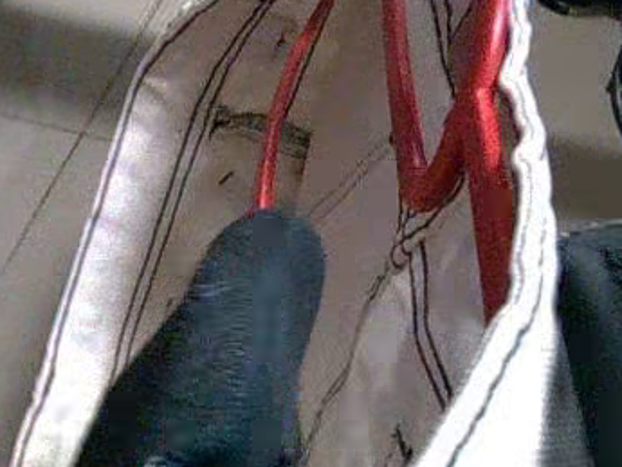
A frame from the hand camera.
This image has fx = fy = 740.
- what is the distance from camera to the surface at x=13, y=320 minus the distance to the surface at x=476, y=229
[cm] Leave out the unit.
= 81.9
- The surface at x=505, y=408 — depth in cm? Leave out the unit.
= 7.3
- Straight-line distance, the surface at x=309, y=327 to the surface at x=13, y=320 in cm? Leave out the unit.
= 90.5
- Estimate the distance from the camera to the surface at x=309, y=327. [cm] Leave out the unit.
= 8.4
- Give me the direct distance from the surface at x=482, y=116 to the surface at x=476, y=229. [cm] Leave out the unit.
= 1.5
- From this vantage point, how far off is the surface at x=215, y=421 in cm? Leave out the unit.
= 6.2
